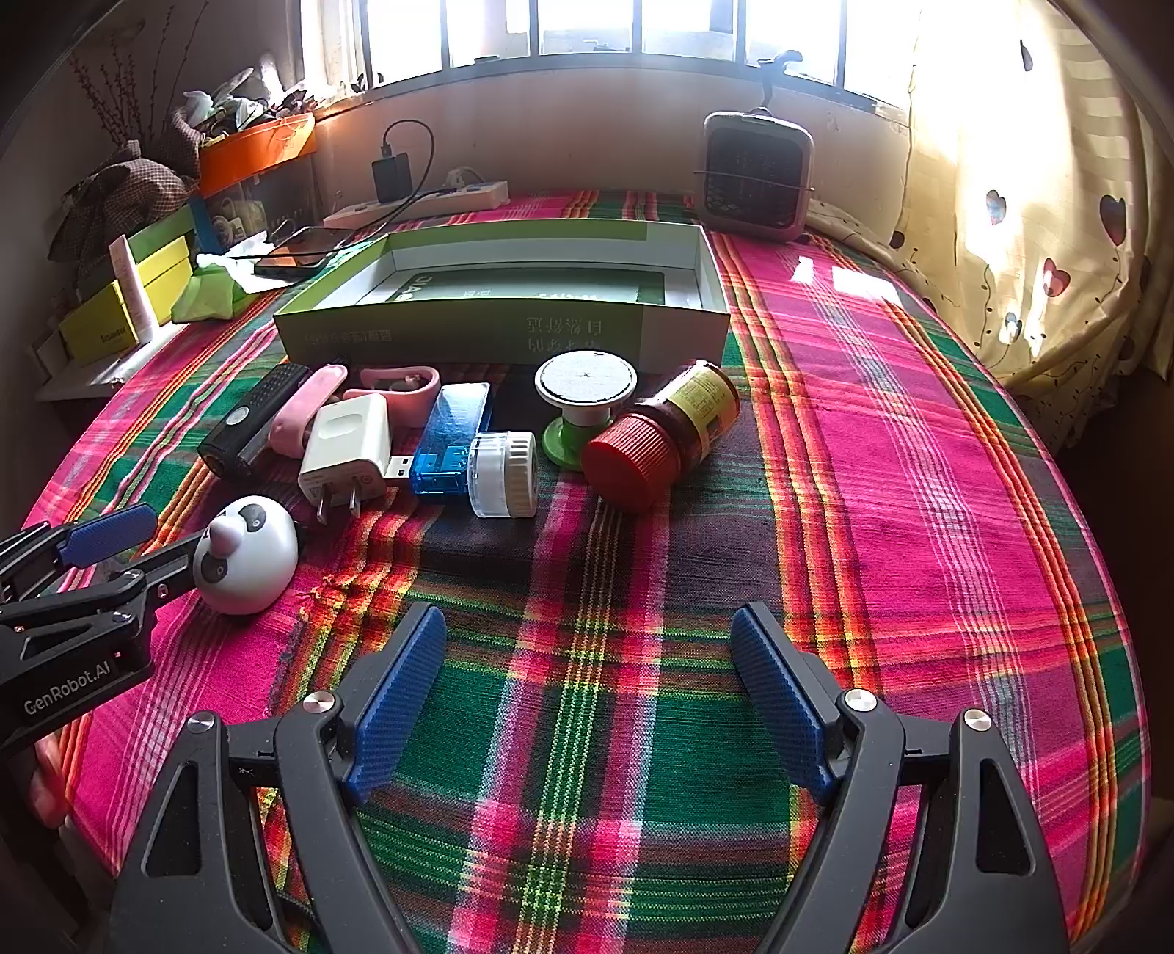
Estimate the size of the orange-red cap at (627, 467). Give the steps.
Actual size ~ 2.9 cm
Edges: (597, 492), (668, 435)
Size in the image = sqrt((668 - 597)**2 + (492 - 435)**2) = 91 px
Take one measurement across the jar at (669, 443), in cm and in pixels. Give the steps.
Actual size ~ 2.8 cm
Edges: (634, 402), (691, 468)
Size in the image = sqrt((691 - 634)**2 + (468 - 402)**2) = 87 px
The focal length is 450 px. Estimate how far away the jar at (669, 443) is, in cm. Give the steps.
Depth = focal length * actual size / size in the image = 450 * 2.8 / 87 = 14.5 cm
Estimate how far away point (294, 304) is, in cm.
21.2
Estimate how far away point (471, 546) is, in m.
0.137
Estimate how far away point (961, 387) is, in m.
0.211
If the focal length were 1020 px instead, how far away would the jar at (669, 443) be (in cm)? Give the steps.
Depth = focal length * actual size / size in the image = 1020 * 2.8 / 87 = 32.8 cm
